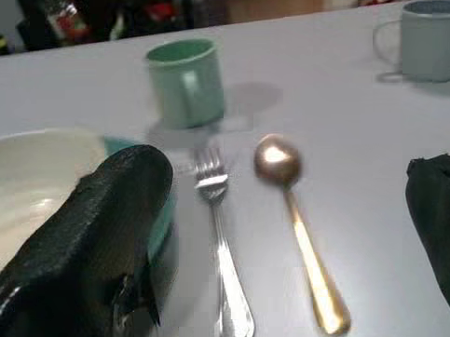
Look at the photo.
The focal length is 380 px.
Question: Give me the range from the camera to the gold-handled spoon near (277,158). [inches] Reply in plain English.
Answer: In camera coordinates, the gold-handled spoon near (277,158) has a depth of 12.6 inches.

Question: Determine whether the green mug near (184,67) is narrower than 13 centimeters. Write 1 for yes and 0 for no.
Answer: 1

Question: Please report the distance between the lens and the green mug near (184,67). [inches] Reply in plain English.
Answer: From the viewpoint of this photo, the green mug near (184,67) is 14.6 inches away.

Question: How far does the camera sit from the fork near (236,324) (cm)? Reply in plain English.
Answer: From where the picture was taken, the fork near (236,324) is about 21.6 centimeters away.

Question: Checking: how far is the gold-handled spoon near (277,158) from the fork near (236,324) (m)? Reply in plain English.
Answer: The segment joining the gold-handled spoon near (277,158) and the fork near (236,324) has a length of 0.140 meters.

